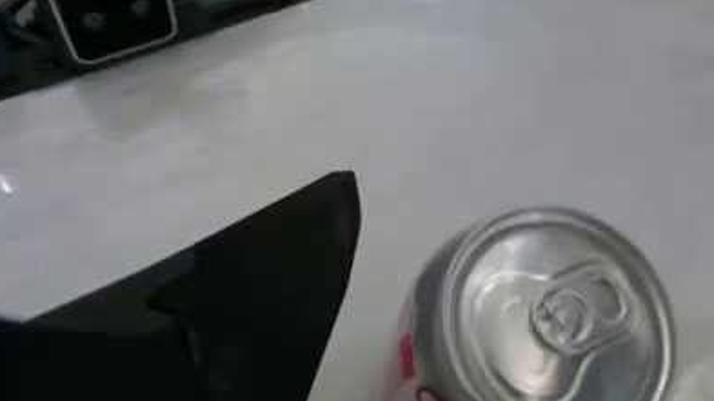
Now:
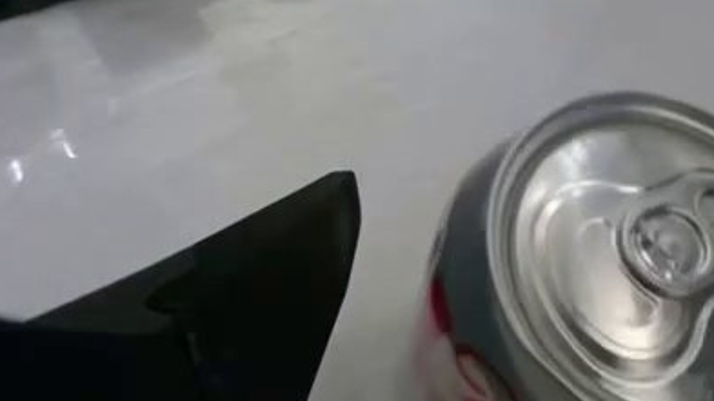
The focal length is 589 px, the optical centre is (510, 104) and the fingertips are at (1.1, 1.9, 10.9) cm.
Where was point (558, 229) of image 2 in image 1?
[490, 304]
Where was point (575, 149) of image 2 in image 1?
[507, 245]
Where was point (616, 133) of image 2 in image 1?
[538, 234]
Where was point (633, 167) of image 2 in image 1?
[545, 261]
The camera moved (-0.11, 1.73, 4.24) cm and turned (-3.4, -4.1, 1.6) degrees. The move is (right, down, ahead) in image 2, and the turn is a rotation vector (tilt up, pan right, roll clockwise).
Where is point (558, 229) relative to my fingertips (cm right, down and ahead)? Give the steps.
In image 1: (490, 304)
Lens distortion: small
With the camera's turn undone = (490, 304) rotated by (3.4, 4.1, -1.6) degrees = (537, 266)
Disparity in y = 266 - 229 = 37 px
Pixels from centre = 266 - 104 = 162 px
Depth = (focal length · move down - pixels from centre · move ahead) / disparity = (589 · 1.73 - 162 · 4.24) / 37 = (1018.97 - 686.88) / 37 = 332.09 / 37 = 9.0 cm
Right of the camera = (x - centre x) · depth / focal length = (558 - 510) · 9.0 / 589 = 0.7 cm
Down from the camera = (y - centre y) · depth / focal length = (229 - 104) · 9.0 / 589 = 1.9 cm
From the fingertips = (right, down, depth) - fingertips = (0.7, 1.9, 9.0) - (1.1, 1.9, 10.9) = (-0.4, 0.0, -1.9) cm
Would the fingertips close on that exact spot? yes
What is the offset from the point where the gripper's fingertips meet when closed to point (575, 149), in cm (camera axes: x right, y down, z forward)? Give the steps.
In image 1: (507, 245)
Lens distortion: small
With the camera's turn undone = (507, 245) rotated by (3.4, 4.1, -1.6) degrees = (552, 208)
Disparity in y = 208 - 149 = 59 px
Pixels from centre = 208 - 104 = 104 px
Depth = (focal length · move down - pixels from centre · move ahead) / disparity = (589 · 1.73 - 104 · 4.24) / 59 = (1018.97 - 440.96) / 59 = 578.01 / 59 = 9.8 cm
Right of the camera = (x - centre x) · depth / focal length = (575 - 510) · 9.8 / 589 = 1.1 cm
Down from the camera = (y - centre y) · depth / focal length = (149 - 104) · 9.8 / 589 = 0.7 cm
From the fingertips = (right, down, depth) - fingertips = (1.1, 0.7, 9.8) - (1.1, 1.9, 10.9) = (0.0, -1.2, -1.1) cm
Would the fingertips close on that exact spot? maybe
